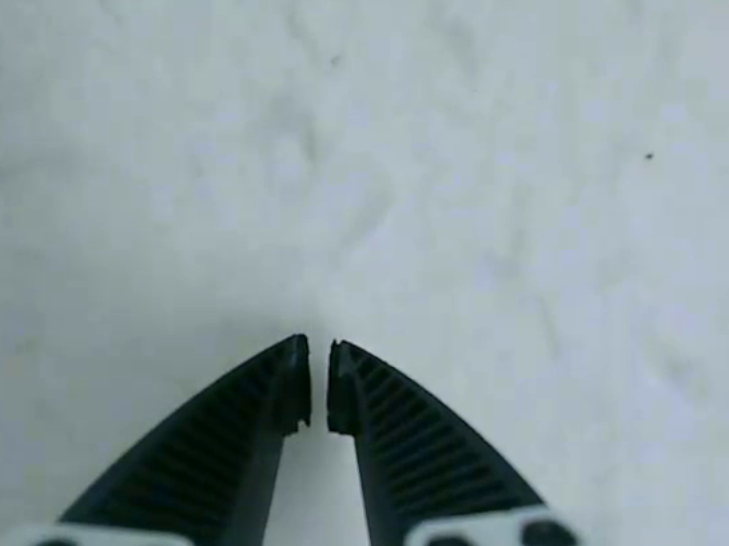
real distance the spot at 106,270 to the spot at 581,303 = 4.1 inches.
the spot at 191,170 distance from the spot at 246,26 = 1.3 inches.
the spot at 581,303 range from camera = 5.3 inches.
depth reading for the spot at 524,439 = 5.2 inches.
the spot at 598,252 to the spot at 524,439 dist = 1.7 inches.
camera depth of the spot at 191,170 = 5.2 inches.
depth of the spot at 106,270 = 5.1 inches.
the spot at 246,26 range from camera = 5.2 inches.
